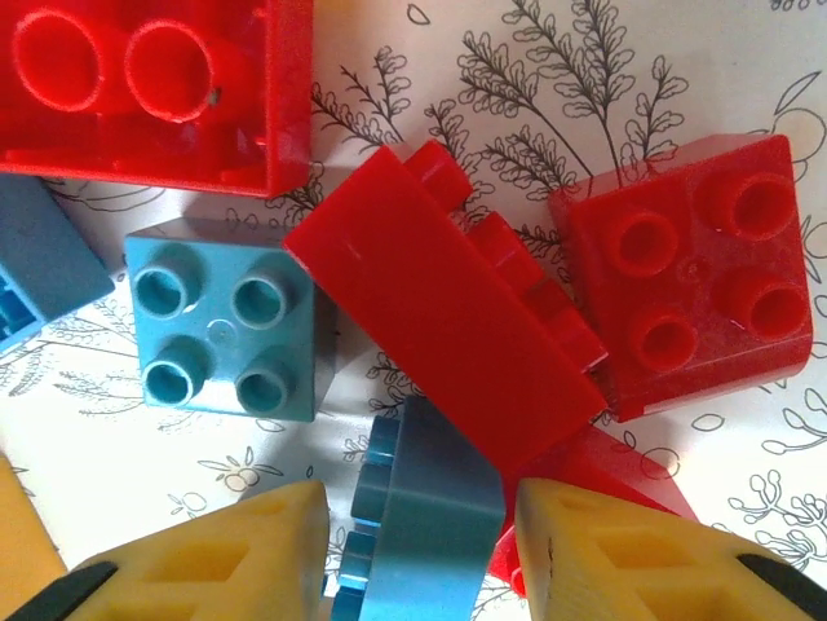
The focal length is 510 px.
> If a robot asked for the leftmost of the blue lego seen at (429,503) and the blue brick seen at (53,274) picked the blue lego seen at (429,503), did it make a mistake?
Yes
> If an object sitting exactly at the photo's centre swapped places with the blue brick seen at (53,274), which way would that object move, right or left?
Left
